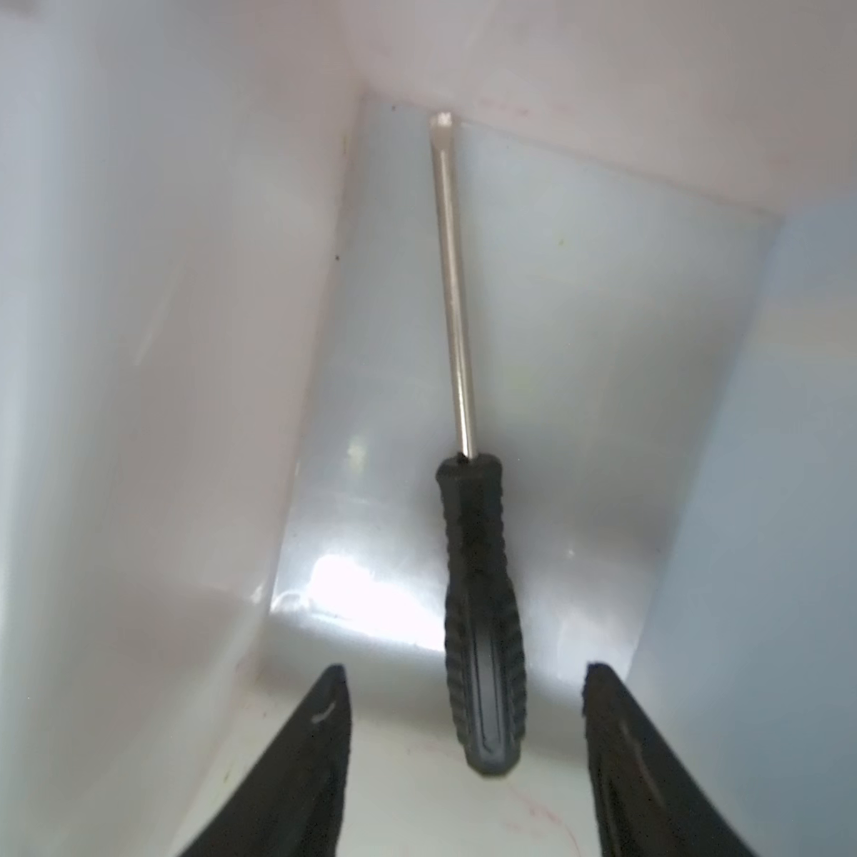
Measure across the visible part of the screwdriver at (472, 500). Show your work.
Real size: about 15.2 cm
Edges: (442, 112), (494, 775)
Size in the image = sqrt((494 - 442)^2 + (775 - 112)^2) = 665 px
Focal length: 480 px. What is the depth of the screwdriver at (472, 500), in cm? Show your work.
Depth = focal length * real size / size in the image = 480 * 15.2 / 665 = 11.0 cm
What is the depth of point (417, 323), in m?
0.12
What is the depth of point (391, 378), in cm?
12.2
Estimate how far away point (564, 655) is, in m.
0.14
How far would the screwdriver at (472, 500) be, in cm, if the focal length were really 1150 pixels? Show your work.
Depth = focal length * real size / size in the image = 1150 * 15.2 / 665 = 26.3 cm
